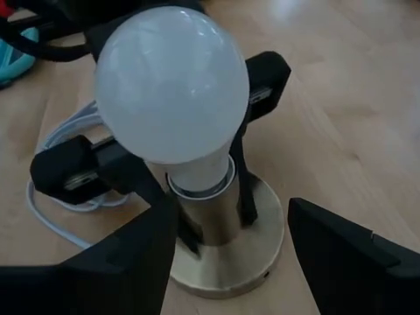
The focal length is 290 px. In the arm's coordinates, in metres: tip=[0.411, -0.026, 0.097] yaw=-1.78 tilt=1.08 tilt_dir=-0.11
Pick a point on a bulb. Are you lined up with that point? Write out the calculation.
Bulb: at (172, 83)
Where the gripper would land if lowered straight down: (246, 284)
Error right in the image: about -0.014 m
Error up in the image: about 0.023 m
Image right, in the arm's axes = (cos(yaw), sin(yaw)) = (cos(-1.78), sin(-1.78)) = (-0.208, -0.978)
Image up, in the arm's axes = (-sin(yaw), cos(yaw)) = (0.978, -0.208)
Move = error right * image right + error up * image up = -0.014 * (-0.208, -0.978) + 0.023 * (0.978, -0.208) = (0.025, 0.009) m
Goal = tip + move = (0.411, -0.026) + (0.025, 0.009) = (0.436, -0.017) m
Distance to move = sqrt(0.025^2 + 0.009^2) = 0.027 m
Lined up (within 0.02 m)? 0.027 >= 0.02, so no
